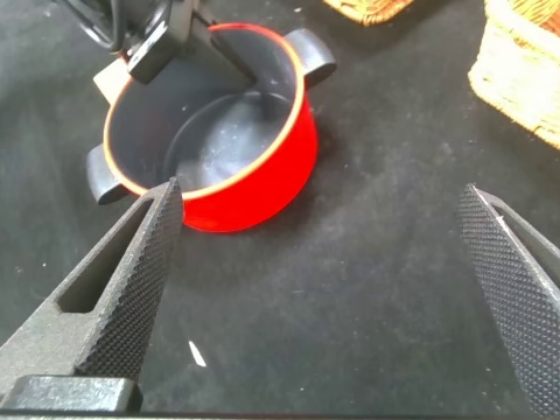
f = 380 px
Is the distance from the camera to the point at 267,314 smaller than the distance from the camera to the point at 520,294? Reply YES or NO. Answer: NO
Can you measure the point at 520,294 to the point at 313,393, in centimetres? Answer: About 15.9 cm
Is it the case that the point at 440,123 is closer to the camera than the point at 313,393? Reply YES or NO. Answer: NO
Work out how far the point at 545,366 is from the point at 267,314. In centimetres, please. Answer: About 18.1 cm
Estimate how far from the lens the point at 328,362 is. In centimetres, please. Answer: About 22.8 cm
